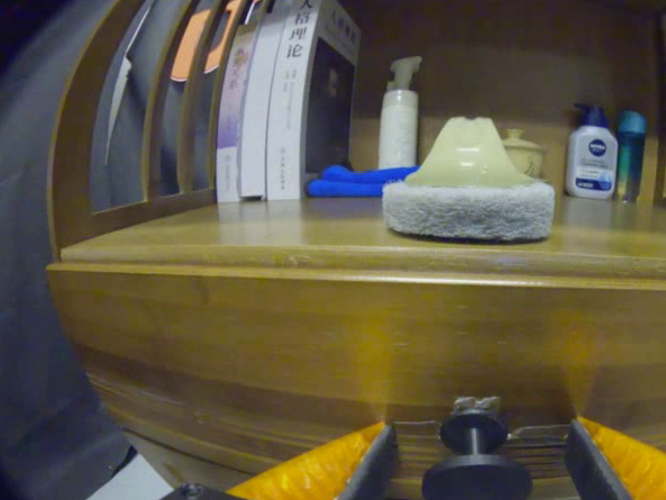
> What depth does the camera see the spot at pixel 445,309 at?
10.9 centimetres, roughly.
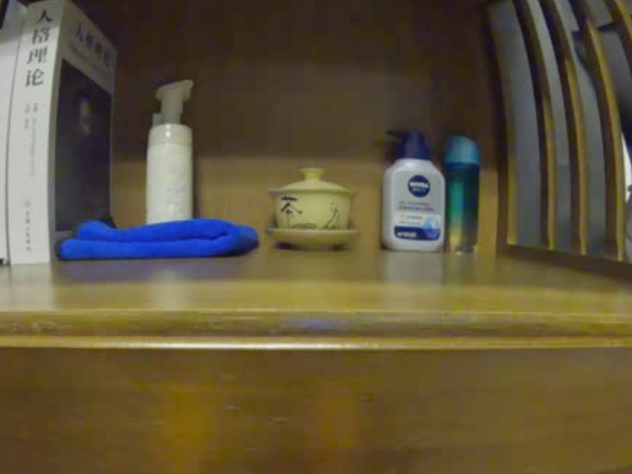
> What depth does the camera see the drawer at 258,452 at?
11.7 centimetres, roughly.
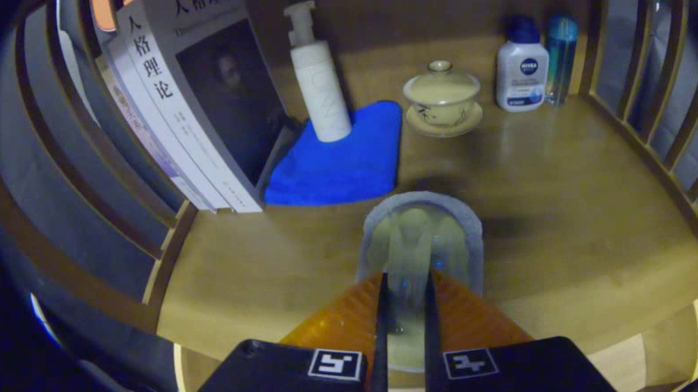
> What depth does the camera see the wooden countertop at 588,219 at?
17.7 centimetres, roughly.
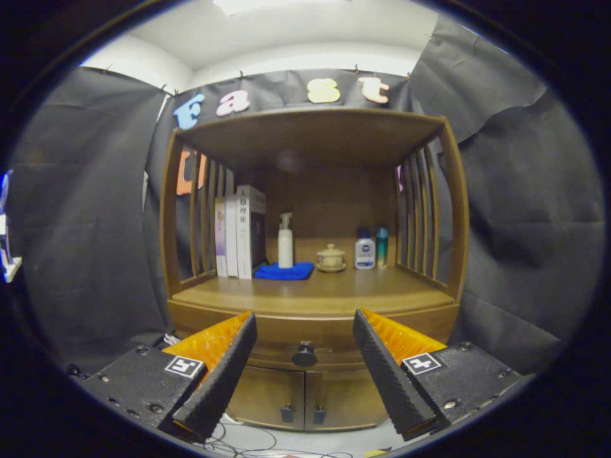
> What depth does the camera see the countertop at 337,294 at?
38.8 centimetres, roughly.
